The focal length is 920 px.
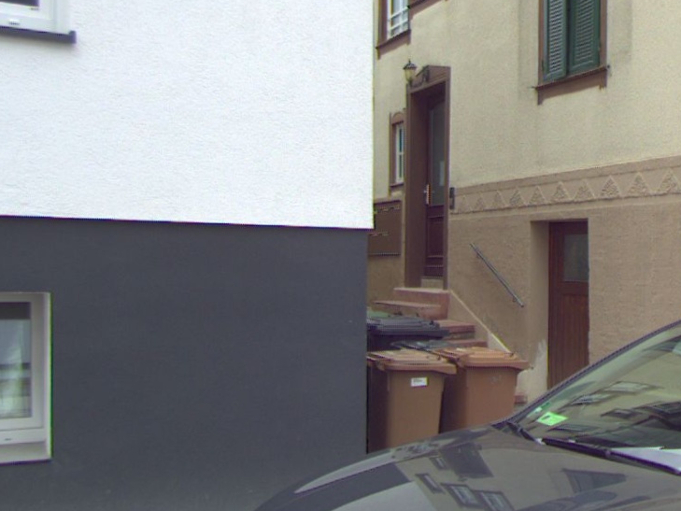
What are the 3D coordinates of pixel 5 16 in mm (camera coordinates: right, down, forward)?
(-1580, -1108, 4851)

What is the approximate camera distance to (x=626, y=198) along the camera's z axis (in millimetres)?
7740

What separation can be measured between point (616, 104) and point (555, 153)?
1011mm

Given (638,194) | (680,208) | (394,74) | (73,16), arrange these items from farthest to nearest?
(394,74) → (638,194) → (680,208) → (73,16)

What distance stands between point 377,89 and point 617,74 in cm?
537

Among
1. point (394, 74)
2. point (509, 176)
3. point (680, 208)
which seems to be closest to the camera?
point (680, 208)

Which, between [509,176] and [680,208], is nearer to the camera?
[680,208]

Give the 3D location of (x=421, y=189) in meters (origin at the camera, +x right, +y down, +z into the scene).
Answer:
(1.09, -0.84, 12.09)

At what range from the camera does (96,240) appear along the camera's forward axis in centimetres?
479

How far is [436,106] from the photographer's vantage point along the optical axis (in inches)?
480

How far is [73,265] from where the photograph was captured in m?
4.77

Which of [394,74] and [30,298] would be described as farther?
[394,74]

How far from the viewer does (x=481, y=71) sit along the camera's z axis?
1026 cm

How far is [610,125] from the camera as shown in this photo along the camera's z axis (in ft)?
26.1

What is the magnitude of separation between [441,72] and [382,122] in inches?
67.4

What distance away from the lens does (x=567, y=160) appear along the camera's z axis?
8625 mm

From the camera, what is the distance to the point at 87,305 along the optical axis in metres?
4.77

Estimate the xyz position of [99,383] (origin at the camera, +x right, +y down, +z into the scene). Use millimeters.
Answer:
(-1156, 606, 4786)

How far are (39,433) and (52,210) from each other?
1.02 metres

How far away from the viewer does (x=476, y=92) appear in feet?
33.7

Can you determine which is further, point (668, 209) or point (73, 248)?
point (668, 209)

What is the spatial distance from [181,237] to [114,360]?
0.67 m

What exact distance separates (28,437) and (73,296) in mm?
822
